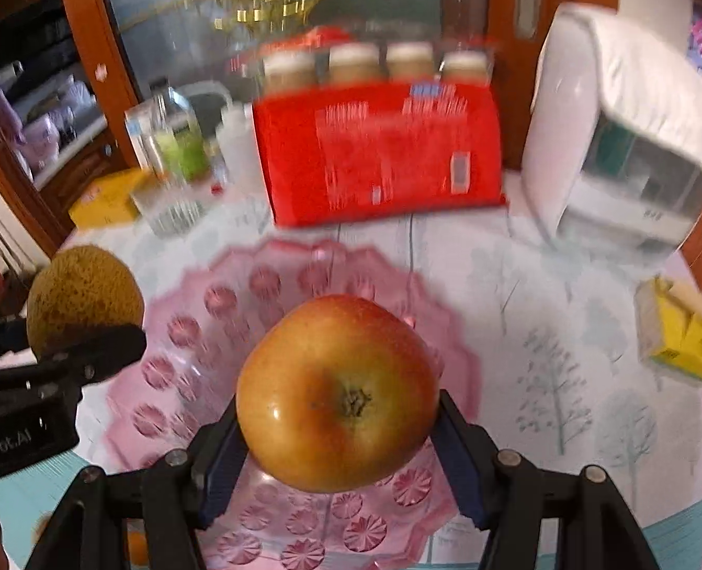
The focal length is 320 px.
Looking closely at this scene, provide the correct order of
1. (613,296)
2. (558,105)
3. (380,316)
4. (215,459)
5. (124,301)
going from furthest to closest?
(613,296) → (558,105) → (124,301) → (380,316) → (215,459)

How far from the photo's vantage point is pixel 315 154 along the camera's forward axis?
309mm

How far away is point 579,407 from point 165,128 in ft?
2.04

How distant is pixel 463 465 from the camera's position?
0.07 m

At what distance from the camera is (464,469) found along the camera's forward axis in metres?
0.07

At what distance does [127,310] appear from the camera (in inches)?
4.69

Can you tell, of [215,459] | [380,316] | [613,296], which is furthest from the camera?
[613,296]

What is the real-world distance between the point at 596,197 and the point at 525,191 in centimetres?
15.8

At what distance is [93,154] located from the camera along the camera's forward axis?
1019mm

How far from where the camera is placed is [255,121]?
0.977ft

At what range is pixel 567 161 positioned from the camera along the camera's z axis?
257mm

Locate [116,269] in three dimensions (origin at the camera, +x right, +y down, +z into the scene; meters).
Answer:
(-0.108, -0.010, 0.119)

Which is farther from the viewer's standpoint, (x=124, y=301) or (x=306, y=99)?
(x=306, y=99)

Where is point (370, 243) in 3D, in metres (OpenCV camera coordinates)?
(0.021, -0.047, 0.357)

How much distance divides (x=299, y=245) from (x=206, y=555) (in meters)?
0.25

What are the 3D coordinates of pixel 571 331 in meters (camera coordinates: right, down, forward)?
(0.227, 0.043, 0.270)

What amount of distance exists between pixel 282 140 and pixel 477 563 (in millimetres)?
418

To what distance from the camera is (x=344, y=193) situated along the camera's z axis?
0.33 m

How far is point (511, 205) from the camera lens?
1.276 ft

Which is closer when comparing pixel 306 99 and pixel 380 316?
pixel 380 316

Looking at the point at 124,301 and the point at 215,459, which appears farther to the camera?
the point at 124,301

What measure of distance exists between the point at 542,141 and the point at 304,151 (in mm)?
280

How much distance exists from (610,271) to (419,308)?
0.30 meters
